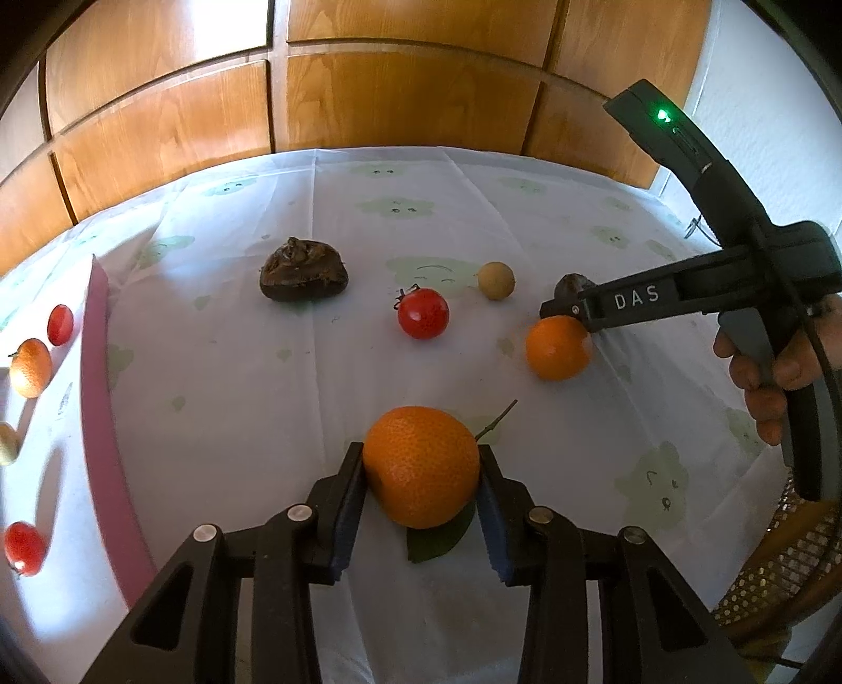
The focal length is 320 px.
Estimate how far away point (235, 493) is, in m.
0.107
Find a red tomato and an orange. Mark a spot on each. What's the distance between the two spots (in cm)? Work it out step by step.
Red tomato: pixel (422, 314), depth ≈ 15.5 cm
Orange: pixel (421, 466), depth ≈ 9.3 cm
Difference across the image ≈ 5.4 cm
Depth difference = 15.5 - 9.3 = 6.2 cm
Distance = √(difference across the image² + depth difference²) = √(5.4² + 6.2²) = 8.2 cm
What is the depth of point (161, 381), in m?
0.129
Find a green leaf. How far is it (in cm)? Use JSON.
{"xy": [437, 542], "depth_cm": 10.9}
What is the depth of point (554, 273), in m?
0.228
